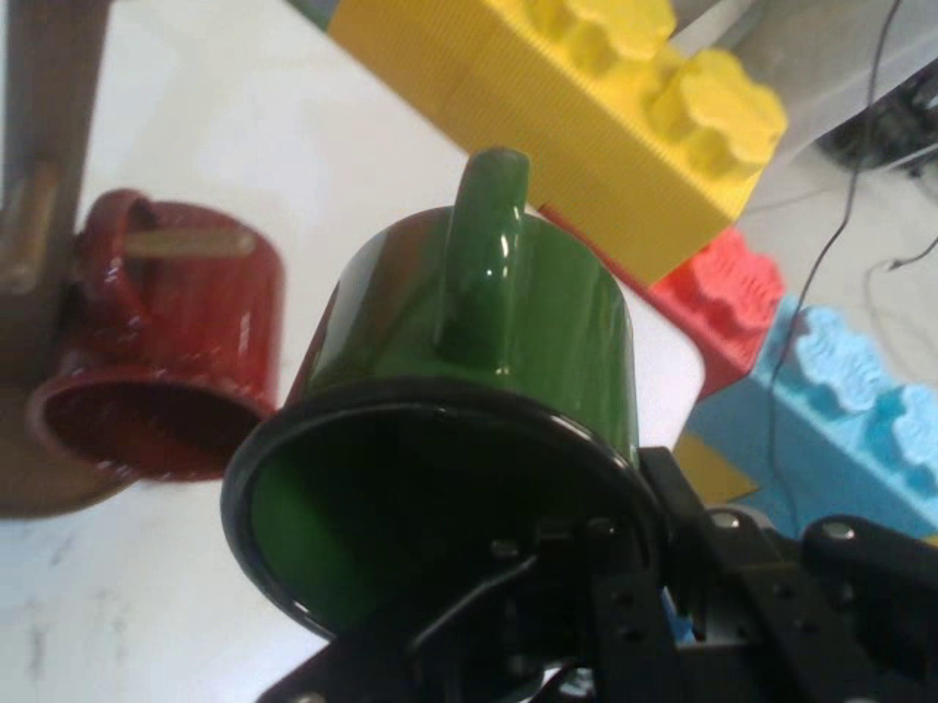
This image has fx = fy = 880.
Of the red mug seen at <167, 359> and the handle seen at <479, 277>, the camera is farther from the red mug.
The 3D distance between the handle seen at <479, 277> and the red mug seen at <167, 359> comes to 0.212 m.
